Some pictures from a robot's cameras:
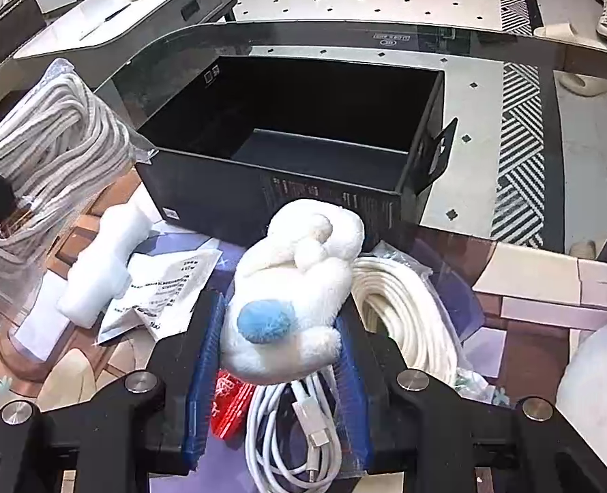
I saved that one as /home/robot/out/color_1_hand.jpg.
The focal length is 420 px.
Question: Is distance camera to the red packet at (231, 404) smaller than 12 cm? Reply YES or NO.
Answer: NO

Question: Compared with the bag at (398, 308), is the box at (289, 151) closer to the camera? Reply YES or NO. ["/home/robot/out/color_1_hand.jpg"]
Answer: NO

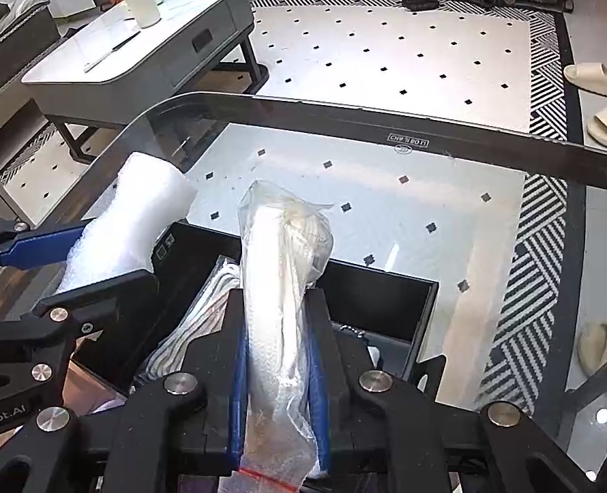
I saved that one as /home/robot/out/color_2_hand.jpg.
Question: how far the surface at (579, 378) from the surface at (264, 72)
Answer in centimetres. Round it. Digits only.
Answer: 125

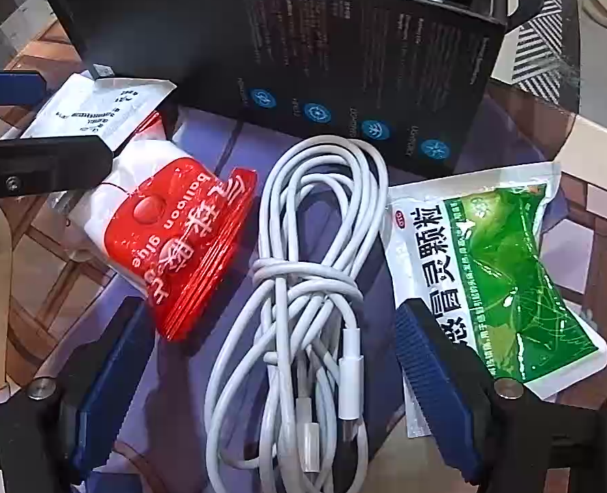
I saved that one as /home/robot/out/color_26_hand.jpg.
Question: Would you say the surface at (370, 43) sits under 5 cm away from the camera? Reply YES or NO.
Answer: NO

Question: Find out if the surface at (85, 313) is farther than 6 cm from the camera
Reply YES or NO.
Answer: YES

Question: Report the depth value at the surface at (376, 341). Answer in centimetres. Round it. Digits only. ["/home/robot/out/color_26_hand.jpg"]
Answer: 13

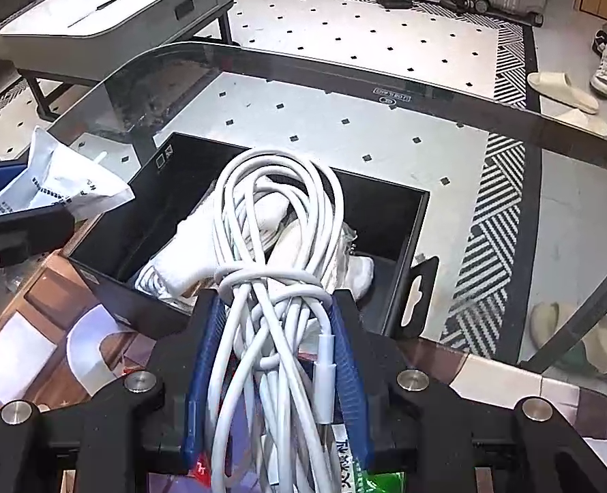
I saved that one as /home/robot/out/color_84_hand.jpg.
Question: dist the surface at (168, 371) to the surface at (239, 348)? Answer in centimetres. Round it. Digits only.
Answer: 3

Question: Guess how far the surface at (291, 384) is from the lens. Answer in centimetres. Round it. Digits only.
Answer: 10

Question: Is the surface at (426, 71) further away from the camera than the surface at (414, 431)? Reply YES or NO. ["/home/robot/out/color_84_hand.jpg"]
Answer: YES

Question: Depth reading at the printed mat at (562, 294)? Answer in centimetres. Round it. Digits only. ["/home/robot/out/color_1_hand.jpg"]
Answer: 21

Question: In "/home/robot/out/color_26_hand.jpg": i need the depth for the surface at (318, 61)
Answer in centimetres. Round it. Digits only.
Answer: 12

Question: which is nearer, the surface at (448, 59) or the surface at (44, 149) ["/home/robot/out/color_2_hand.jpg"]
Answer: surface at (448, 59)

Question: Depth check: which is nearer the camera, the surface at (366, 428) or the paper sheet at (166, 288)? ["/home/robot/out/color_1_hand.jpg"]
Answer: surface at (366, 428)

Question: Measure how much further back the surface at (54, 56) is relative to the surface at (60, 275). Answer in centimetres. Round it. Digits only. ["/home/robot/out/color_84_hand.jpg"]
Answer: 60

